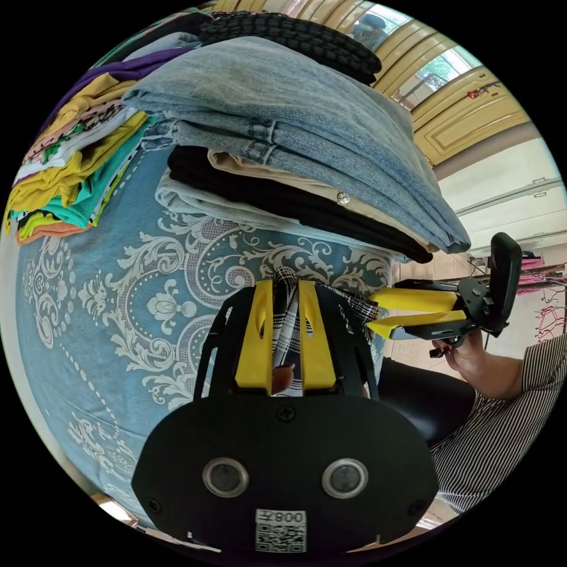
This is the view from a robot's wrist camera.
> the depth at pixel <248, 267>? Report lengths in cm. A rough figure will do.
23 centimetres
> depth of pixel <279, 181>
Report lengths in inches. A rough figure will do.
6 inches
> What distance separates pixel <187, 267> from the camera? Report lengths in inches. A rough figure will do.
8 inches
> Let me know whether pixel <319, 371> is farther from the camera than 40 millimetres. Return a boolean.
true
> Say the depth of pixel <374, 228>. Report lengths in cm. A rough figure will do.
20 centimetres
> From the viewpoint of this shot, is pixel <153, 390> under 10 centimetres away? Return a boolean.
false
